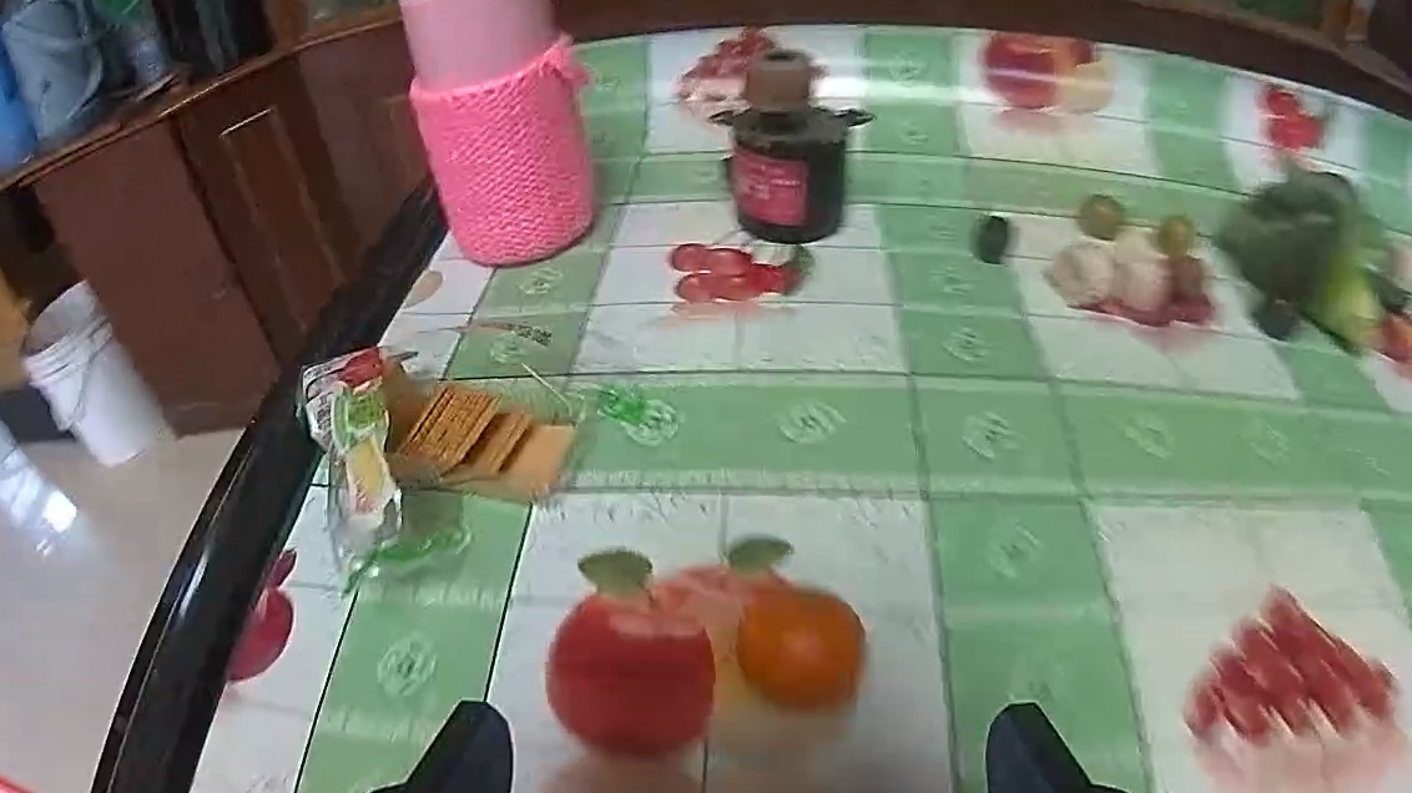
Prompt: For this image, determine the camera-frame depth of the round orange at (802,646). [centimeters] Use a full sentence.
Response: The depth of the round orange at (802,646) is 20.9 centimeters.

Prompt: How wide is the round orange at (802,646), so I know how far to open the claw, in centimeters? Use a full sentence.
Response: The width across the round orange at (802,646) works out to 3.6 centimeters.

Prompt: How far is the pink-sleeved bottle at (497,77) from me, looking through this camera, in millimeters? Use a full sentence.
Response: The pink-sleeved bottle at (497,77) has a depth from the camera of 279 millimeters.

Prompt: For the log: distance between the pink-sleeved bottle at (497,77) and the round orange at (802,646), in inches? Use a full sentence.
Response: The real-world distance between the pink-sleeved bottle at (497,77) and the round orange at (802,646) is approximately 10.3 inches.

